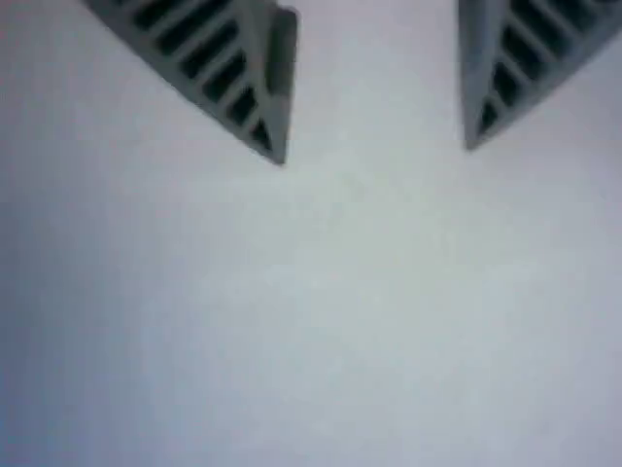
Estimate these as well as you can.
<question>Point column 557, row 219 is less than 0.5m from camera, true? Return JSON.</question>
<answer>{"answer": true}</answer>
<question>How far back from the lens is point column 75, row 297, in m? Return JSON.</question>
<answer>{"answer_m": 0.165}</answer>
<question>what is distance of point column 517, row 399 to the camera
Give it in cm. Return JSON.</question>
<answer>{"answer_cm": 16.6}</answer>
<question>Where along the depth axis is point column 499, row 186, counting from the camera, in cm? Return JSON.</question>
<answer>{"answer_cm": 20.1}</answer>
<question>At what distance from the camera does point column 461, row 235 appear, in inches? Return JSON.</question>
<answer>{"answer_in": 7.5}</answer>
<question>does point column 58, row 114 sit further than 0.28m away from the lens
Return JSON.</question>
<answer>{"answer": false}</answer>
